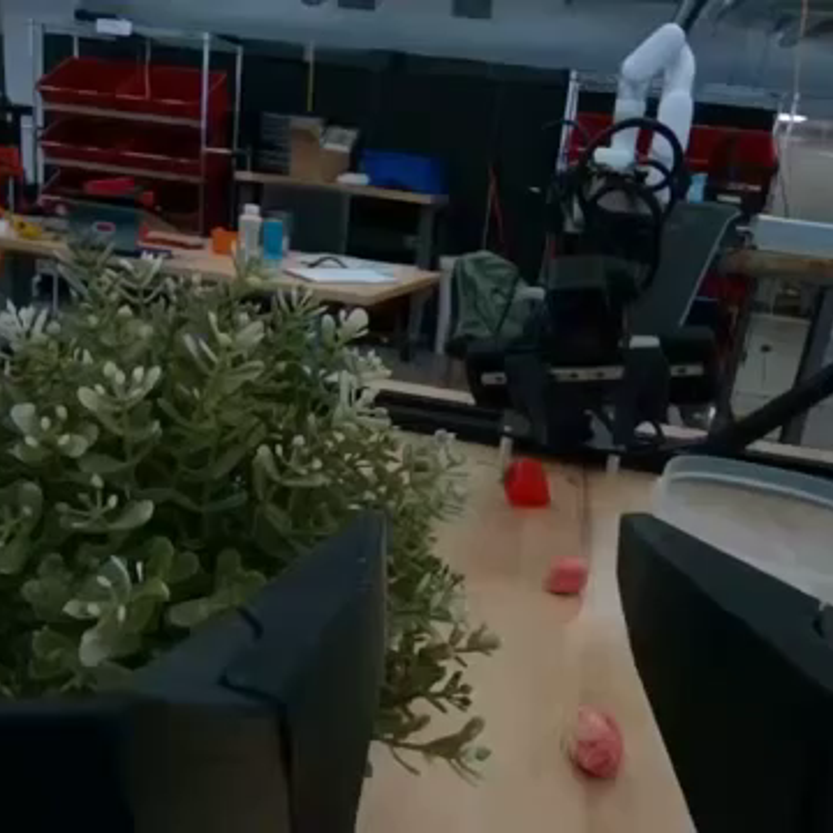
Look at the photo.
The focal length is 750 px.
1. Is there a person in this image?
No.
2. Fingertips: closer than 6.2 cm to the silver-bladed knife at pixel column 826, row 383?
I can't see the silver-bladed knife here.
3. Find the potted plant. Give the pixel, then the depth in centimetres.
column 109, row 489, 17.9 cm
